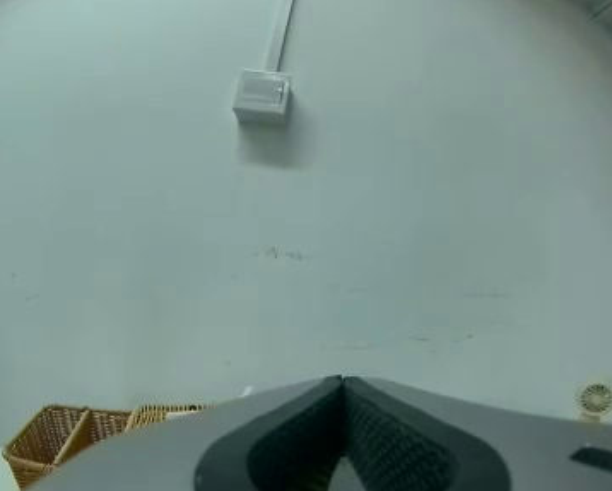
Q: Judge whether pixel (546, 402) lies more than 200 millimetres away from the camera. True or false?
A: True.
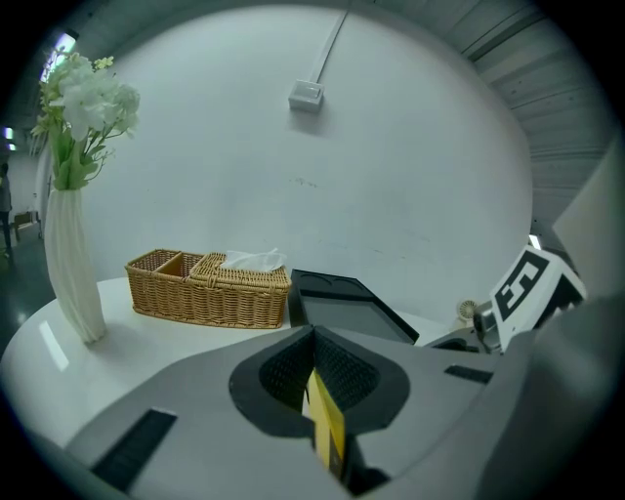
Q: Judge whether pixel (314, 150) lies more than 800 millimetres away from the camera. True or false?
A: False.
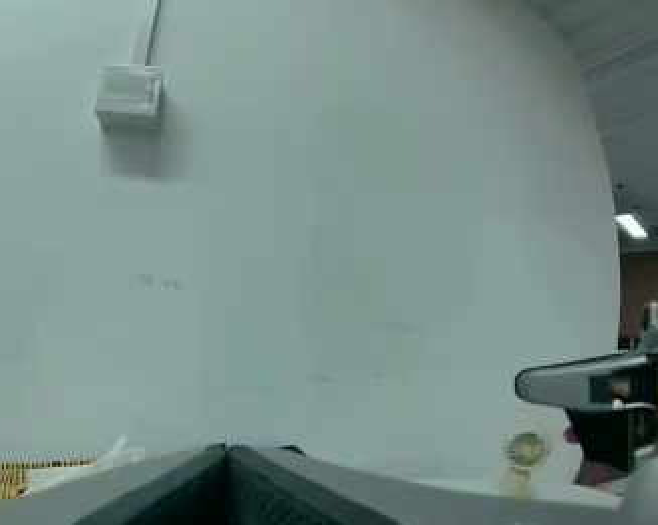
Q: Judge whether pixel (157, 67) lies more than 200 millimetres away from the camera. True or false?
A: True.
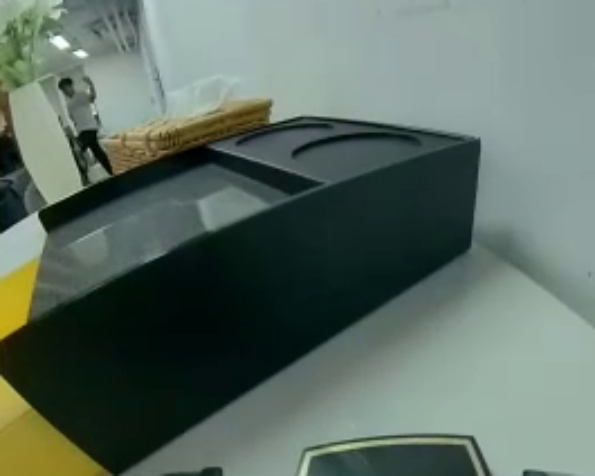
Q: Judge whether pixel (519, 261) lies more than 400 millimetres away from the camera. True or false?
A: False.
